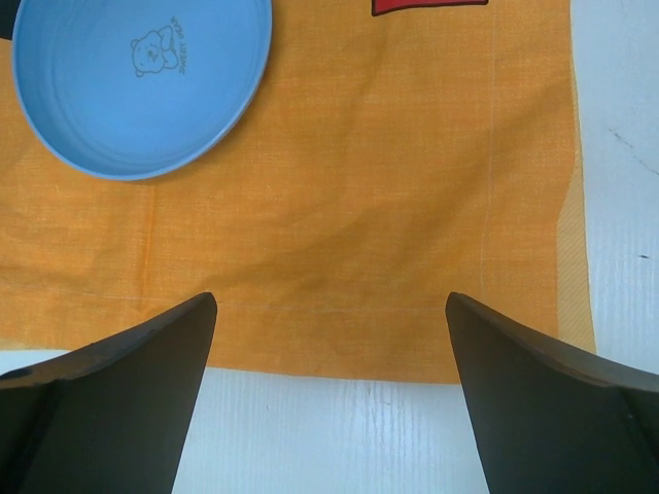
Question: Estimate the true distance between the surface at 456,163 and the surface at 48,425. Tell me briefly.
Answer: The real-world distance between the surface at 456,163 and the surface at 48,425 is approximately 0.239 metres.

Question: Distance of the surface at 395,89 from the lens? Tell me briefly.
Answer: The distance between the lens and the surface at 395,89 is 0.260 metres.

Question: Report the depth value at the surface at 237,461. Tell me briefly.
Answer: Along the camera's viewing axis, the surface at 237,461 is 0.276 metres out.

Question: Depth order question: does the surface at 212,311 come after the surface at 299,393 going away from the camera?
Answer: no

